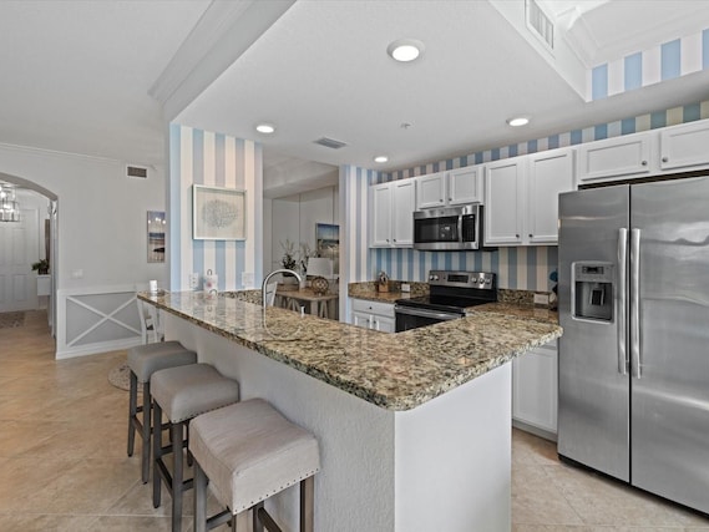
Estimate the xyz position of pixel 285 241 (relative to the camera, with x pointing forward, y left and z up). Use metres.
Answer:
(7.00, 1.30, 0.48)

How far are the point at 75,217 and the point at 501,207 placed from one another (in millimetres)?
5312

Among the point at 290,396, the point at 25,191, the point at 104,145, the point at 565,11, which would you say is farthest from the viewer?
the point at 25,191

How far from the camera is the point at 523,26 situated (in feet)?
5.58

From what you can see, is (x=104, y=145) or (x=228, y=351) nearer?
(x=228, y=351)

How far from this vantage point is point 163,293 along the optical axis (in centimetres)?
289

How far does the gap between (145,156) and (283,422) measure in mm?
4858

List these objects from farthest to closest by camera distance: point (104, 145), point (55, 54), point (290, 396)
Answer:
point (104, 145) → point (55, 54) → point (290, 396)

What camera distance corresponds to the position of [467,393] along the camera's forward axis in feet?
4.07

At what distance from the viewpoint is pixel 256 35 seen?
5.72 feet

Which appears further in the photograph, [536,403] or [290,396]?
[536,403]

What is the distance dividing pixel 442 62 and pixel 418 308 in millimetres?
2052

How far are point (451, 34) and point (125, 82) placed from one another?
2.42 meters

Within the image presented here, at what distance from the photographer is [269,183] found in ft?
19.6

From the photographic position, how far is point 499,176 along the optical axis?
10.4ft

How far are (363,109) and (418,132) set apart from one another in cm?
68

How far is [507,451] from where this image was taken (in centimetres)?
144

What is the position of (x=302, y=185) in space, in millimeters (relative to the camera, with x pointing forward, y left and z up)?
(5632, 800, 1253)

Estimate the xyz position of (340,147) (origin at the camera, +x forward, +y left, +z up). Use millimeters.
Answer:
(3526, 128, 1150)

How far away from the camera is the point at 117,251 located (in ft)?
17.5

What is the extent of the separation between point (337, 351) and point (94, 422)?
9.76 ft

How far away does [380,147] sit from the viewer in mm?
3493

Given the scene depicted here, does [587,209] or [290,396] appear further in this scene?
[587,209]
